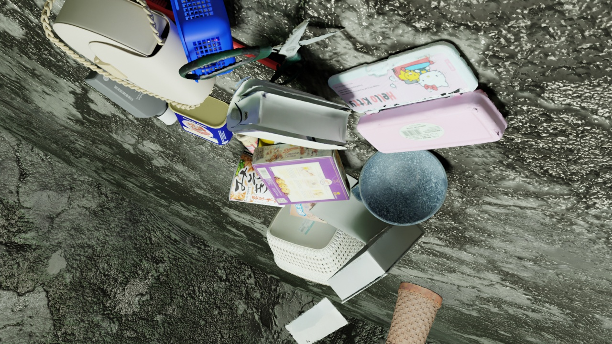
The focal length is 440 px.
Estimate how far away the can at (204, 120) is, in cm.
85.8
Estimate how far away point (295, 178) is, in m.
0.78
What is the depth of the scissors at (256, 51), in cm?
53.7
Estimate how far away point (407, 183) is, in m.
0.69
